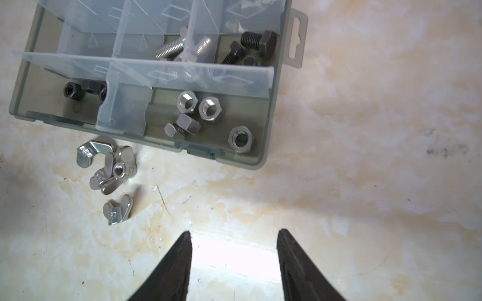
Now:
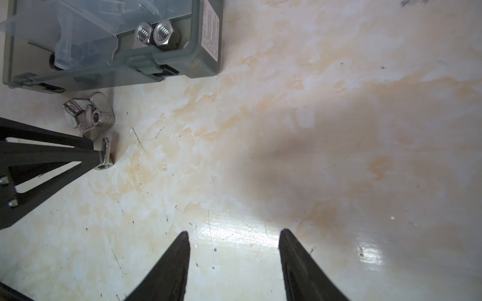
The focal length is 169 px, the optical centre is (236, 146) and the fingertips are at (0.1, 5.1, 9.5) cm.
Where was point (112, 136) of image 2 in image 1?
[132, 189]
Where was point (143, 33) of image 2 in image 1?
[188, 102]
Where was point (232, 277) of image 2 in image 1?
out of view
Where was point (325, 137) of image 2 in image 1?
[356, 246]
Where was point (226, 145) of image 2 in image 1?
[261, 230]
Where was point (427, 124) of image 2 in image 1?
[441, 258]
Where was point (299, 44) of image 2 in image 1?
[339, 157]
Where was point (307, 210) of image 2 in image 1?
out of view
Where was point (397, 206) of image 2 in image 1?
out of view
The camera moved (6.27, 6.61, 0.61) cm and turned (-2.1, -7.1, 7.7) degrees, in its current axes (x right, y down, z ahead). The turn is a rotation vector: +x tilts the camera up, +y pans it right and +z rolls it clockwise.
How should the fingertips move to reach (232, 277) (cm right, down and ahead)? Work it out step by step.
Same point in image 1: out of view, so can't triangulate
Depth ≈ 15.0 cm
Right of the camera ≈ -0.3 cm
Down from the camera ≈ 10.8 cm
Offset = (right, down, depth) - fingertips = (-0.3, 10.8, 15.0) - (0.1, 5.1, 9.5) = (-0.4, 5.7, 5.5) cm
Would the fingertips close on that exact spot? no
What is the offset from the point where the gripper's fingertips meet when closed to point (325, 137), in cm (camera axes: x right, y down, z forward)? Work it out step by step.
Same point in image 1: (356, 246)
Lens distortion: small
Corrected for the turn = (356, 246) rotated by (2.1, 7.1, -7.7) degrees = (401, 228)
Disparity in y = 228 - 137 = 91 px
Pixels from centre = 228 - 146 = 82 px
Depth = (focal length · move down - pixels from centre · move ahead) / disparity = (169 · 6.61 - 82 · 0.61) / 91 = (1117.09 - 50.02) / 91 = 1067.07 / 91 = 11.7 cm
Right of the camera = (x - centre x) · depth / focal length = (325 - 236) · 11.7 / 169 = 6.2 cm
Down from the camera = (y - centre y) · depth / focal length = (137 - 146) · 11.7 / 169 = -0.6 cm
Offset = (right, down, depth) - fingertips = (6.2, -0.6, 11.7) - (0.1, 5.1, 9.5) = (6.1, -5.7, 2.2) cm
Would the fingertips close on that exact spot? no
